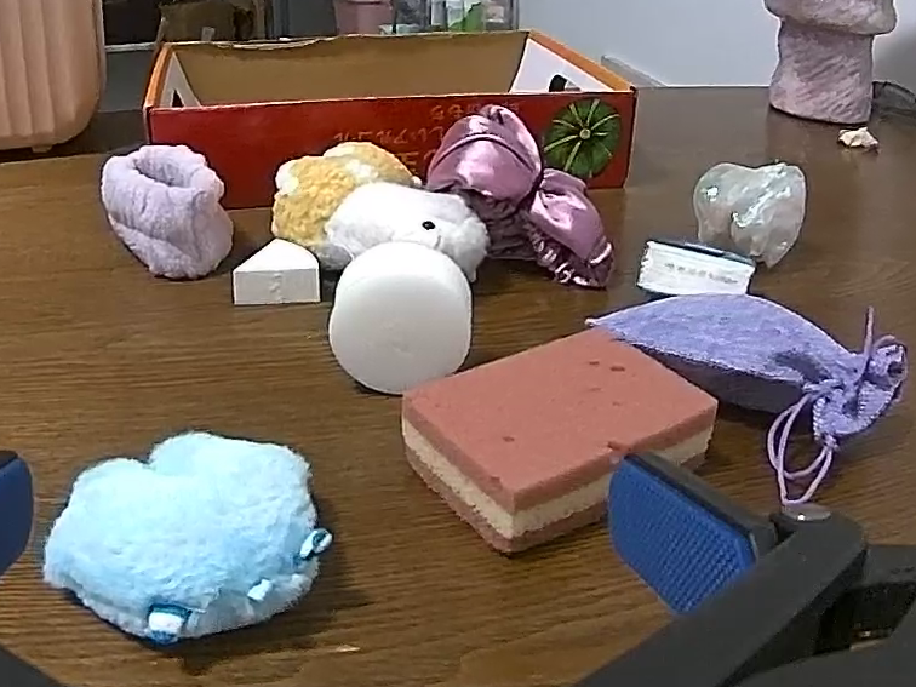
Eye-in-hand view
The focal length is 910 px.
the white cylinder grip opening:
5.8 centimeters.
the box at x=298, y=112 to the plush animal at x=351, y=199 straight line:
11.8 centimeters.
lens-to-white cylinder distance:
37.2 centimeters.
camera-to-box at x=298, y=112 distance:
56.9 centimeters.
